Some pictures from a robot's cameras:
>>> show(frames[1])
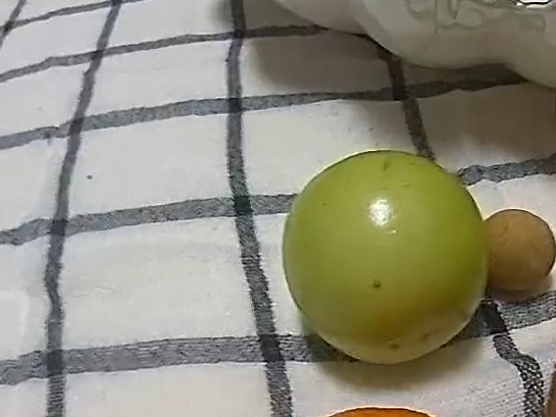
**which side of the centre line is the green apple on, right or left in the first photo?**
right

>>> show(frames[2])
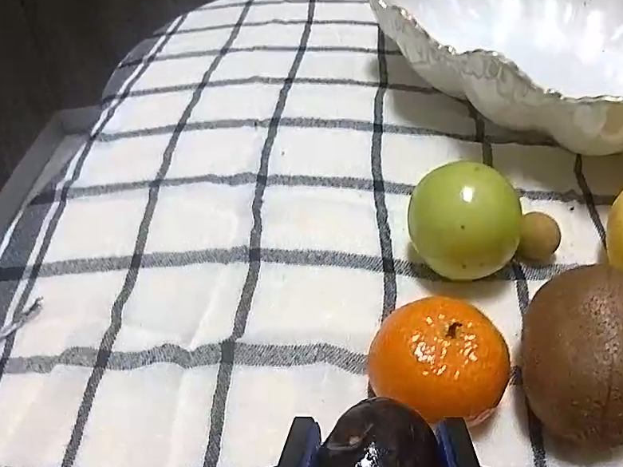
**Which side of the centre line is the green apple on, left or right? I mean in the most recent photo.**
right

